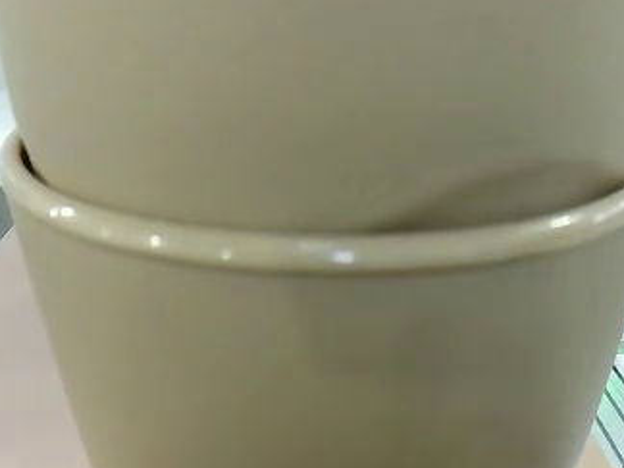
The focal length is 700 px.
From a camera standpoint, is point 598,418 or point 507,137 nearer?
point 507,137

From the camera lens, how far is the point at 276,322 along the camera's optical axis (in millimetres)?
62

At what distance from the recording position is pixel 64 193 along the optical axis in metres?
0.07

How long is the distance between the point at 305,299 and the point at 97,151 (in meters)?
0.02

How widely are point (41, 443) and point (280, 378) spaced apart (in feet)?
1.65

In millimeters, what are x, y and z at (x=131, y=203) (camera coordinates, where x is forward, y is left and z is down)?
(62, 16, -3)

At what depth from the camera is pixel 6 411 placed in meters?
0.53

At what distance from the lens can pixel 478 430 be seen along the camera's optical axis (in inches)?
2.80

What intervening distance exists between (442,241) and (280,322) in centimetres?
1.6

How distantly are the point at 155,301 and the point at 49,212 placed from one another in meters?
0.01

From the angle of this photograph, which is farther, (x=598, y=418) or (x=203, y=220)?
(x=598, y=418)

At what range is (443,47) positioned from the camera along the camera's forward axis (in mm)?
53

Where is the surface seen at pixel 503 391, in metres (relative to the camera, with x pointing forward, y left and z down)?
(0.069, -0.020, 0.016)

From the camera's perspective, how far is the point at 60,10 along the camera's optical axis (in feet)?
0.18

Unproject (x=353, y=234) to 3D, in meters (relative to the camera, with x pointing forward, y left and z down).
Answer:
(0.059, -0.004, 0.000)

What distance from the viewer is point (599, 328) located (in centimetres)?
7.2

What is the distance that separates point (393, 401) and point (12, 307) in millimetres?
720

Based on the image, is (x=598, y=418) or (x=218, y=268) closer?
(x=218, y=268)

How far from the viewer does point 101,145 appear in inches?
2.36

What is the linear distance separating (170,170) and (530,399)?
0.147ft

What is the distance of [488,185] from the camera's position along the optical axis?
0.06 metres
